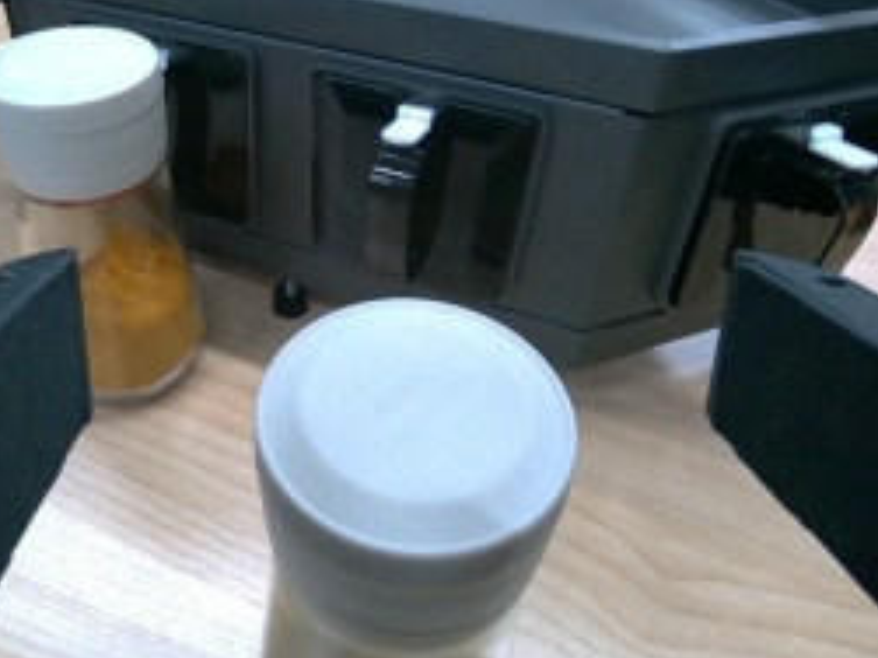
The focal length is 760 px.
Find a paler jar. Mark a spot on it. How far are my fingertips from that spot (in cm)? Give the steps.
Where the fingertips would meet: at (390, 288), depth: about 11.2 cm
Paler jar: at (68, 78), depth: about 23.1 cm
Ahead = object depth - fingertip depth = 23.1 - 11.2 = 11.9 cm
Right of the fingertips: about -8.8 cm
Down from the fingertips: about -5.7 cm
Straight-line distance = sqrt(ahead^2 + right^2 + down^2) = sqrt(11.9^2 + (-8.8)^2 + (-5.7)^2) = 15.9 cm
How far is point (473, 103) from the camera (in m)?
0.25
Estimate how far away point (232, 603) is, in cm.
24.4
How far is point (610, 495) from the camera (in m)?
0.28
